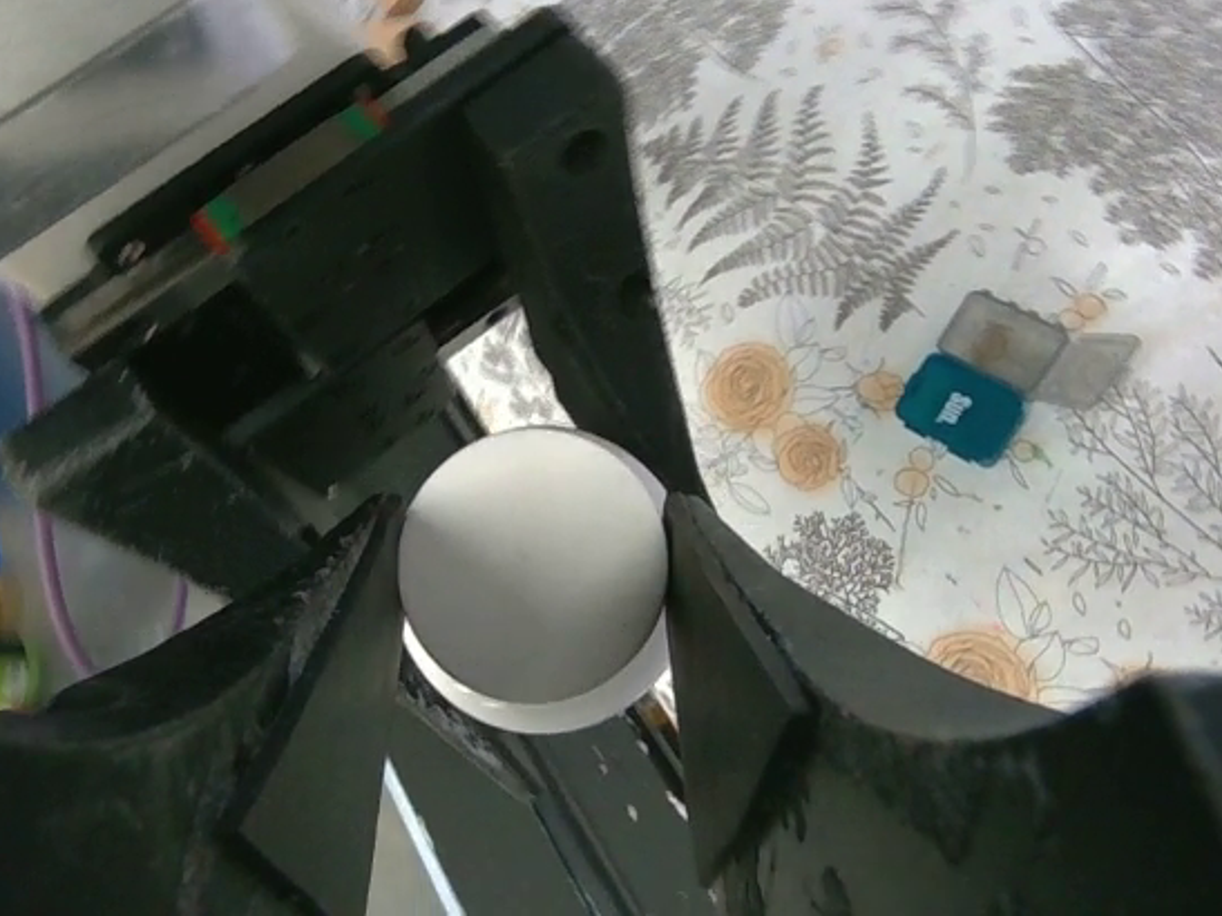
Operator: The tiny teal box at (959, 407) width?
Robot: ~4.2 centimetres.
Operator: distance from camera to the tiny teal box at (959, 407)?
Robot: ~35.1 centimetres.
